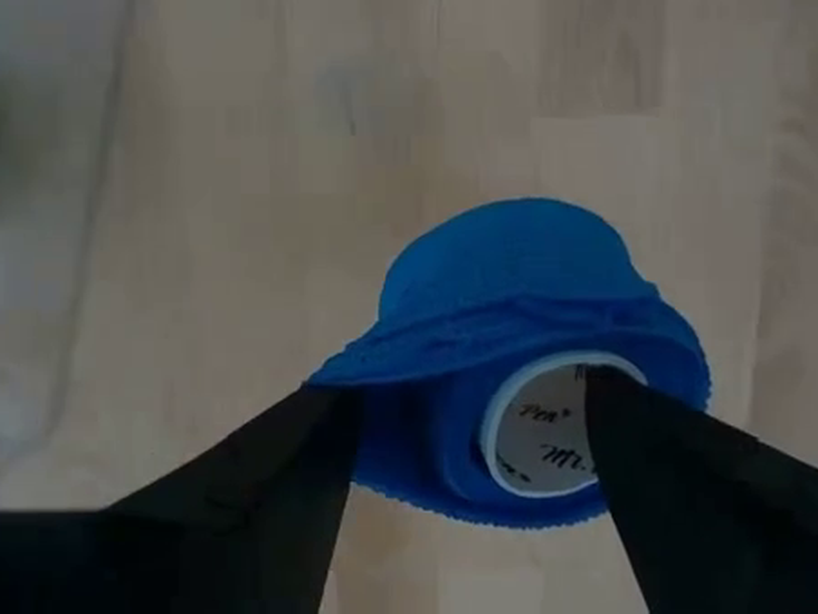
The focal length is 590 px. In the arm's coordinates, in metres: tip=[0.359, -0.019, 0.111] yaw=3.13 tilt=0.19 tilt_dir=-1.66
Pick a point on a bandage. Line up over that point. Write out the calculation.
Bandage: at (514, 370)
Going straight down, the gripper lands at: (472, 395)
Offset right in the image ≈ 0.005 m
Offset up in the image ≈ 0.009 m
Image right, in the arm's axes = (cos(yaw), sin(yaw)) = (cos(3.13), sin(3.13)) = (-1.000, 0.012)
Image up, in the arm's axes = (-sin(yaw), cos(yaw)) = (-0.012, -1.000)
Move = offset right × image right + offset up × image up = 0.005 × (-1.000, 0.012) + 0.009 × (-0.012, -1.000) = (-0.005, -0.009) m
New position = tip + move = (0.359, -0.019) + (-0.005, -0.009) = (0.354, -0.028) m
Distance to move = √((-0.005)² + (-0.009)²) = 0.010 m
Lined up before the move (within 0.02 m)? 0.010 < 0.02, so yes
